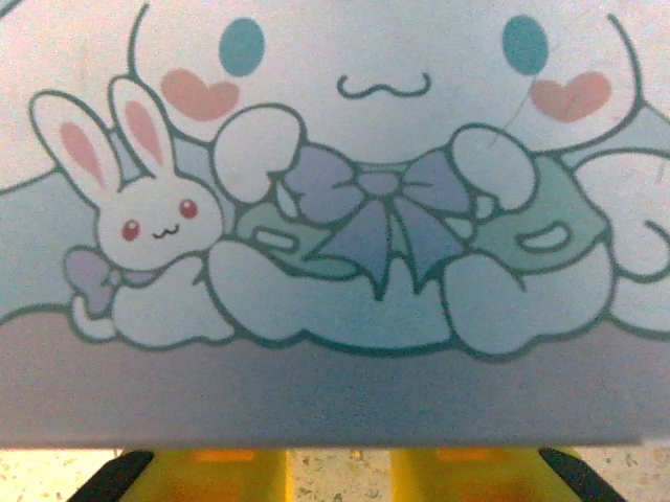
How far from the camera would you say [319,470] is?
0.108m
